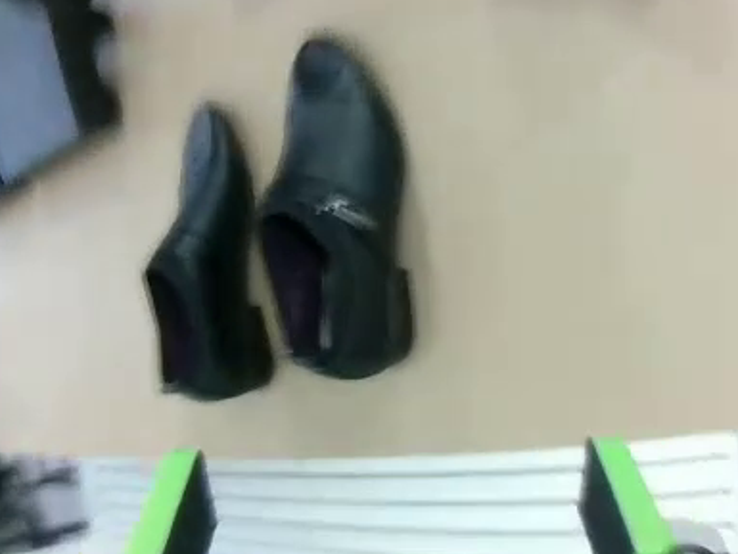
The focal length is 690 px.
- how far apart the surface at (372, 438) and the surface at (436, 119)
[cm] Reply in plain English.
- The segment joining the surface at (372, 438) and the surface at (436, 119) has a length of 25.4 cm.
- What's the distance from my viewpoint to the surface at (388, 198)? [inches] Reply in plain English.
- Along the camera's viewing axis, the surface at (388, 198) is 19.8 in out.
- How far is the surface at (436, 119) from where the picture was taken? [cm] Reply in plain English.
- The estimated depth of the surface at (436, 119) from the camera is 50.6 cm.
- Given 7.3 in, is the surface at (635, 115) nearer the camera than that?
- no
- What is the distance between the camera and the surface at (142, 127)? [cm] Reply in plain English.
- The surface at (142, 127) sits 72.5 cm from the camera.
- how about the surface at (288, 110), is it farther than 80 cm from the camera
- no
